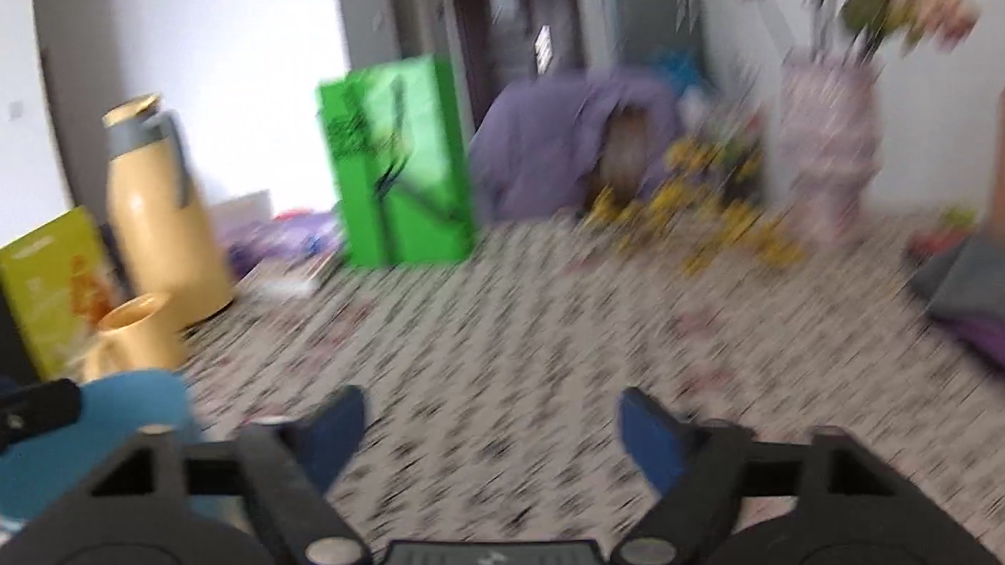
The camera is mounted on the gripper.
Suppose the image is mirrored so that its top and bottom trade places. Is the pink vase then on the left or right side?
Answer: right
If the pink vase were shoved sideways into the yellow mug, which side of the pink vase would take the hit, right or left, as the camera sees it?
Answer: left
Should a rope on the yellow mug be pulled rightwards to centre it in the frame?
Answer: yes
